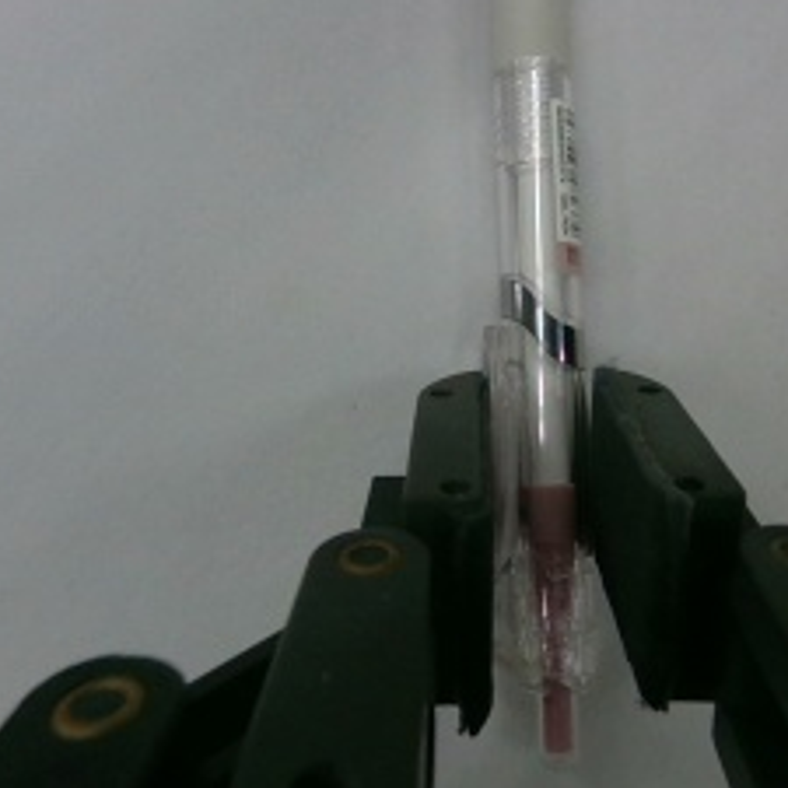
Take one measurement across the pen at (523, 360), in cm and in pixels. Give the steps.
Actual size ≈ 1.1 cm
Edges: (488, 361), (579, 359)
Size in the image = √((579 - 488)² + (361 - 359)²) = 91 px
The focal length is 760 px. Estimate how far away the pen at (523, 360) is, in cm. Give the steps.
Distance = focal length · actual size / size in the image = 760 · 1.1 / 91 = 9.2 cm
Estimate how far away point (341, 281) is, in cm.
11.5
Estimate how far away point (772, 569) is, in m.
0.07
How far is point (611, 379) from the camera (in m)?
0.09
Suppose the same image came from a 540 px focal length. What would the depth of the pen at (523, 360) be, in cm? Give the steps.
Distance = focal length · actual size / size in the image = 540 · 1.1 / 91 = 6.5 cm
